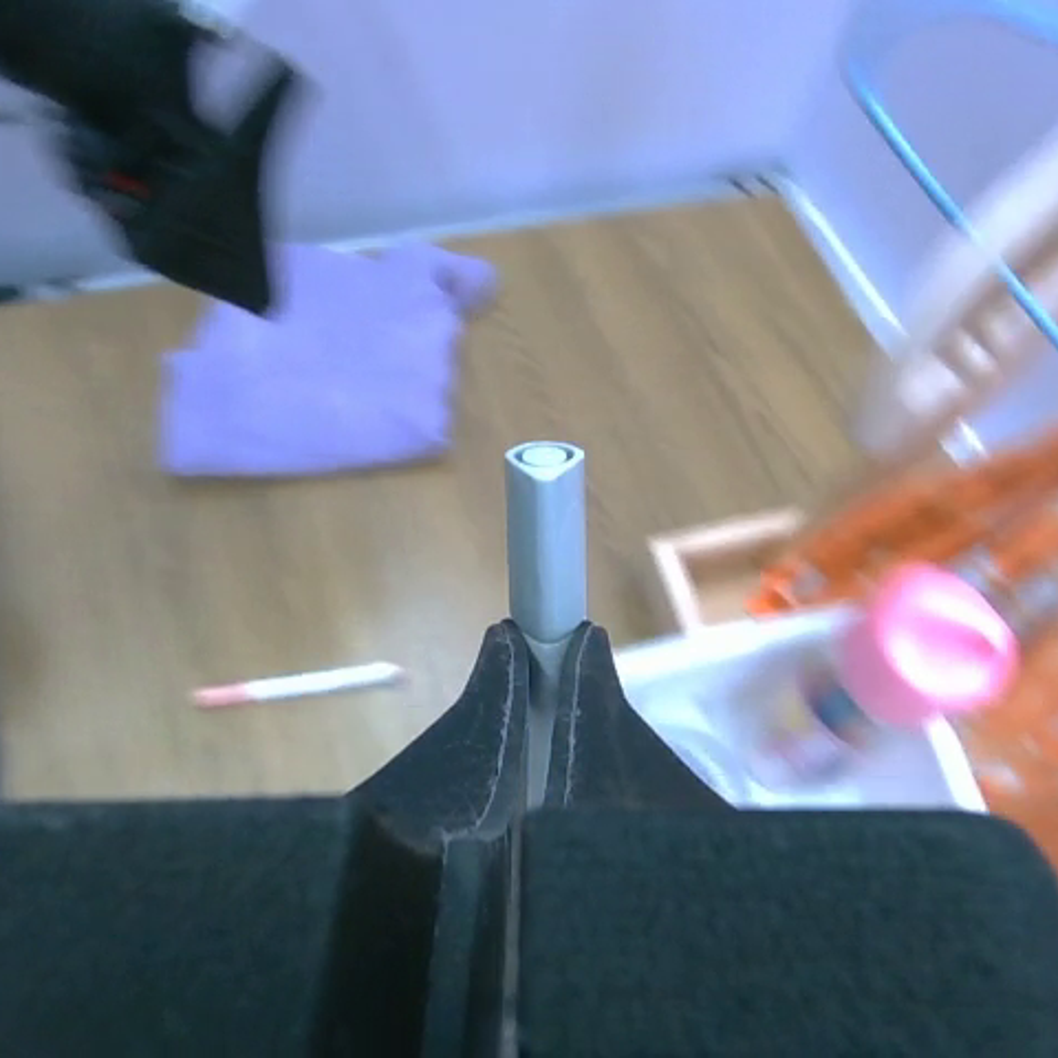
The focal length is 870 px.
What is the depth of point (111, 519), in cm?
56.5
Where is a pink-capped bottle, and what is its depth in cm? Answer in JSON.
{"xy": [929, 651], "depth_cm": 24.5}
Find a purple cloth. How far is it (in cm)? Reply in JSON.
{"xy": [336, 384], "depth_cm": 60.1}
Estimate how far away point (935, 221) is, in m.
0.72
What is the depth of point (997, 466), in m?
0.30
